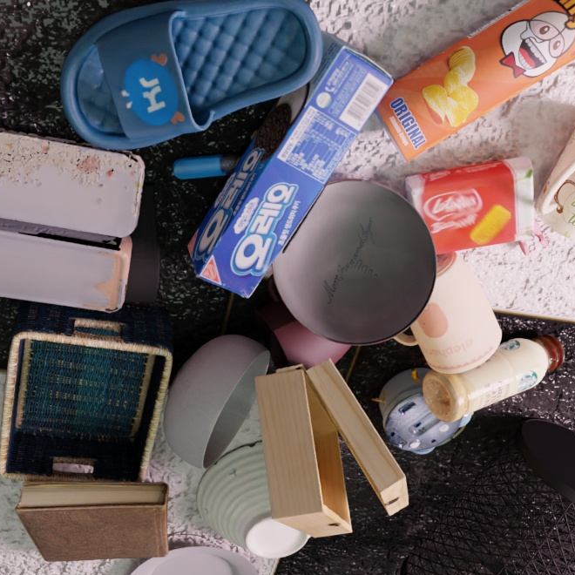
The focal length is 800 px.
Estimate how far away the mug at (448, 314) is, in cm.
79.7
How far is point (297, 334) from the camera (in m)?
0.740
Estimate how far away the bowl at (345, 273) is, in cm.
74.0
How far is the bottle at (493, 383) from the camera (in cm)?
84.4
